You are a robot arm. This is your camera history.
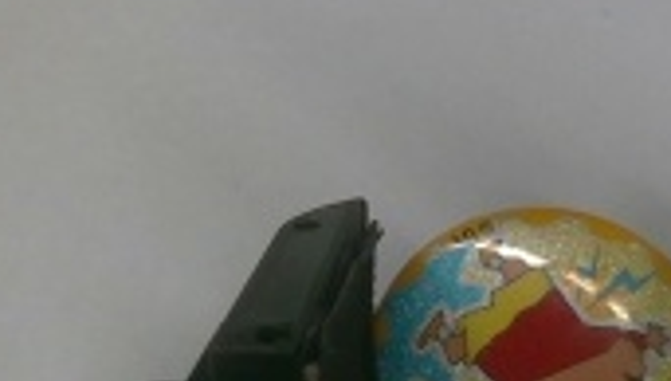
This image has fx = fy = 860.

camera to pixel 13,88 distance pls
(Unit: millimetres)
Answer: 158 millimeters
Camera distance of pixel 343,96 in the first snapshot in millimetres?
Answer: 151 millimeters
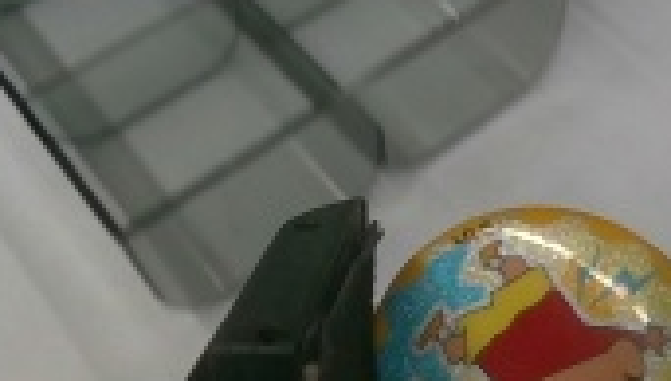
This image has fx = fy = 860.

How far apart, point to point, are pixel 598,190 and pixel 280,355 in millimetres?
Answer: 160 millimeters
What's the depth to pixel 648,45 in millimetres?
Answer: 237 millimeters
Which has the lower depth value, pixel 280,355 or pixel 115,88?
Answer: pixel 280,355
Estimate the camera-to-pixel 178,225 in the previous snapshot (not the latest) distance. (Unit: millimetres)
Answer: 142 millimeters
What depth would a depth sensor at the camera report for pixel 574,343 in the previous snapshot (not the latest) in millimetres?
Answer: 85 millimeters
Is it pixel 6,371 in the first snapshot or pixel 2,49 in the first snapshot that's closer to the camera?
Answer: pixel 6,371 in the first snapshot
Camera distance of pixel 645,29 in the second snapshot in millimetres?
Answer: 241 millimeters
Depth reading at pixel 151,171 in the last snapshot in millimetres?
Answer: 229 millimeters
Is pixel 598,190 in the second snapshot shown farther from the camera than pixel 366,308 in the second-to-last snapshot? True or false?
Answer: true
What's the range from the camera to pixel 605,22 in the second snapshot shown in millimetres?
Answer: 244 millimeters
